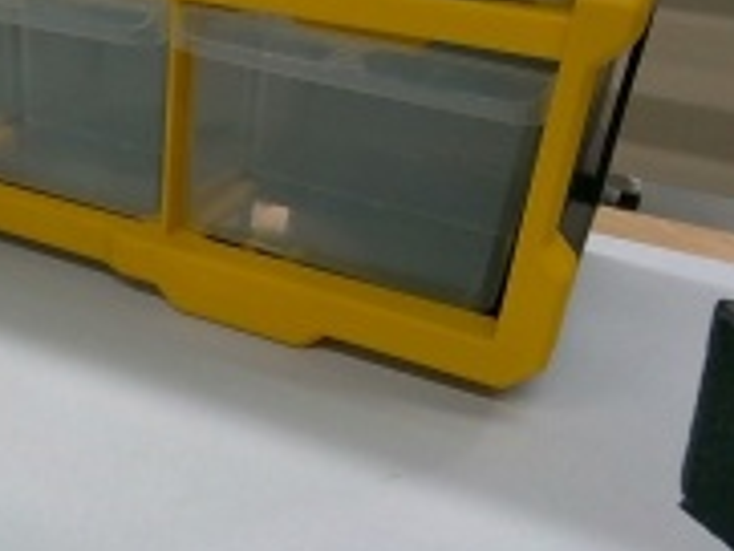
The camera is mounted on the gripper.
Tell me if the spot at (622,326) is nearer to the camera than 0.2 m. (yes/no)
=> no
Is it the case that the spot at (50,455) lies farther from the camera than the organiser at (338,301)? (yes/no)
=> no
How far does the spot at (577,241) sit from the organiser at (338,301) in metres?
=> 0.077 m
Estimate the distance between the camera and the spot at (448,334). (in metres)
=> 0.281 m
